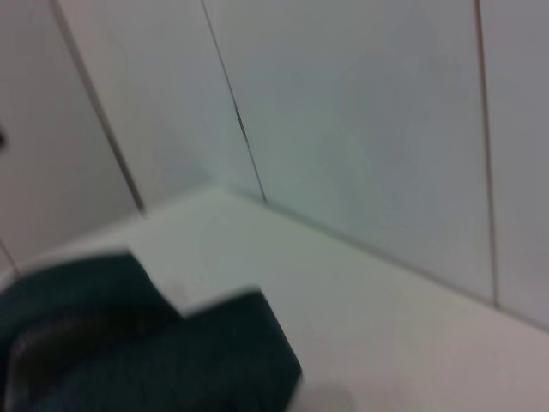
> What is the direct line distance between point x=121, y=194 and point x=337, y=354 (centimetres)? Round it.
116 cm
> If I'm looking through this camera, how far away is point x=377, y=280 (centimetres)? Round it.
52 cm
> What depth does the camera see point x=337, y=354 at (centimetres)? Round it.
44 cm
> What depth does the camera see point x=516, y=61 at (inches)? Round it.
13 in
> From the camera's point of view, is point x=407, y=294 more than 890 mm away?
no
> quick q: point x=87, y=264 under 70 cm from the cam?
yes
